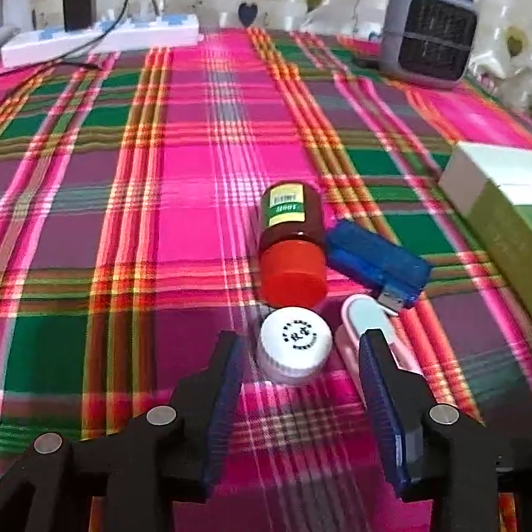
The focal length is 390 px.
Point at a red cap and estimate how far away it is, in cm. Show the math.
Location: (293, 266)
Endpoints: (260, 275), (325, 272)
Apparent span = sqrt((325 - 260)^2 + (275 - 272)^2) = 65 px
Real span ≈ 2.6 cm
Depth = focal length * real span / apparent span = 390 * 2.6 / 65 = 15.6 cm
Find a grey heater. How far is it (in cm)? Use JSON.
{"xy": [429, 25], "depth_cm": 37.4}
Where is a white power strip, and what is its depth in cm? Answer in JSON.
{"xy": [171, 31], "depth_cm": 39.0}
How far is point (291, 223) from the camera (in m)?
0.163
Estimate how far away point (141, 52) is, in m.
0.377
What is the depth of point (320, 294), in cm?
15.5
